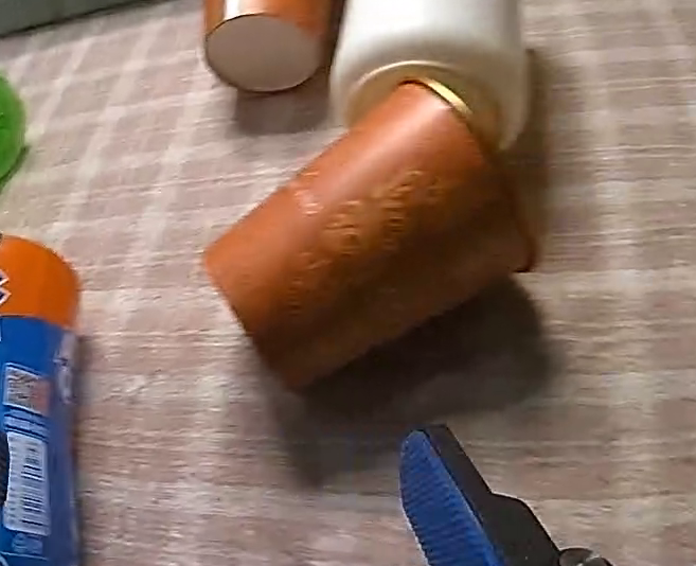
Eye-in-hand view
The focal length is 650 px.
Is the spot at x=150, y=250 in front of the spot at x=222, y=535, as seen from the camera?
Answer: no
I want to know how far the spot at x=222, y=535 is from the spot at x=431, y=402. Use cm.
Answer: 7.5 cm
Going by depth from the camera, is the spot at x=121, y=290 the nearer one relative to the spot at x=5, y=141?
Answer: yes
